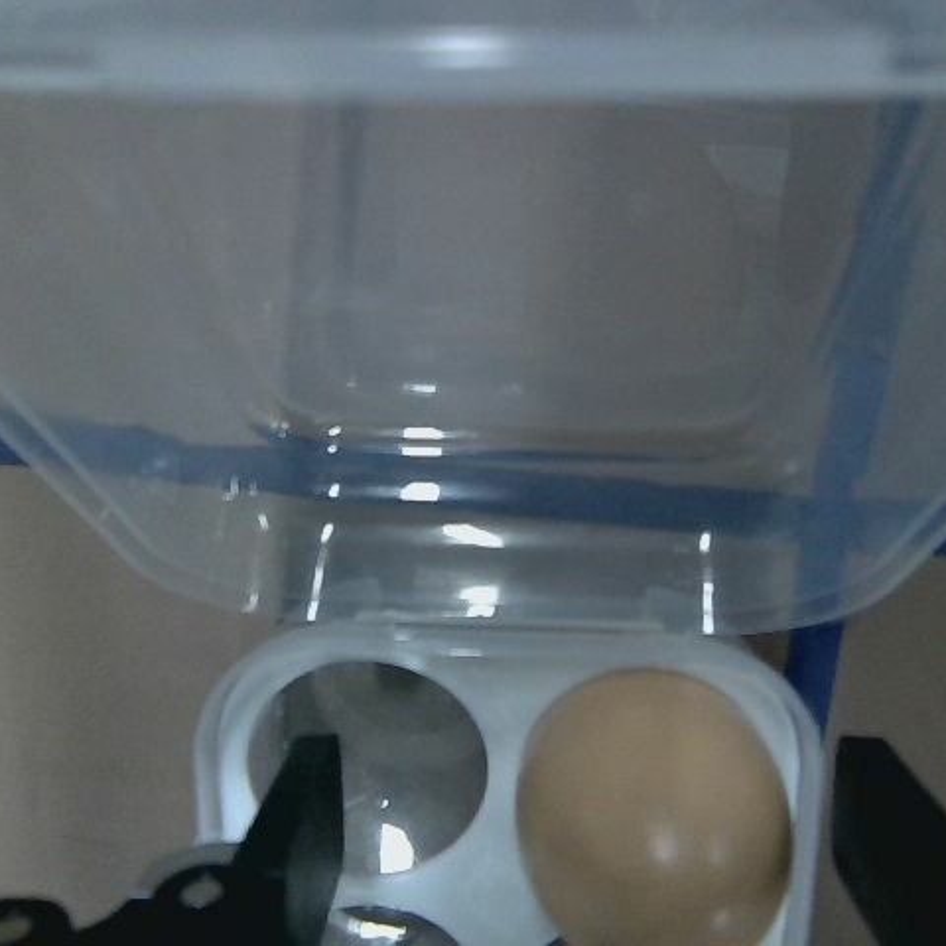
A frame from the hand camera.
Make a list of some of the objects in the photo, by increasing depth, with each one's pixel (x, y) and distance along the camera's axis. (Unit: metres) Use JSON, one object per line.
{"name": "brown egg", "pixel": [651, 810], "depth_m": 0.129}
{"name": "white egg tray", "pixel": [475, 889], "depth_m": 0.161}

